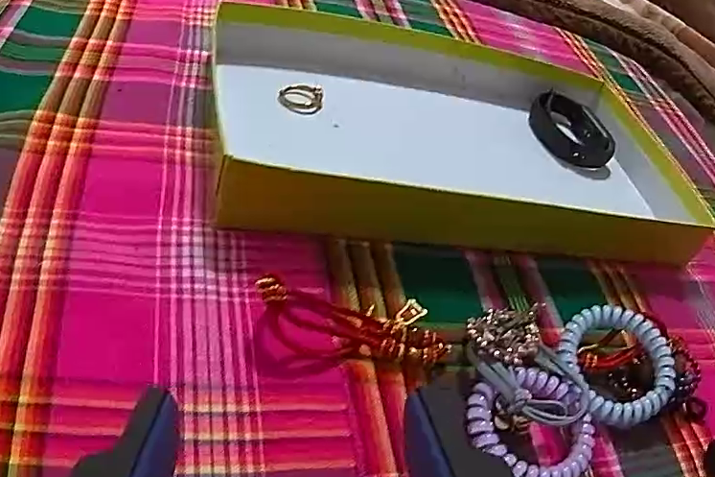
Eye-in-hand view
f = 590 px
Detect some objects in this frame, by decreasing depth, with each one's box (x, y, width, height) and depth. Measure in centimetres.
- black wristband: [529, 90, 86, 80]; 36.4 cm
- gold ring: [278, 83, 46, 32]; 30.5 cm

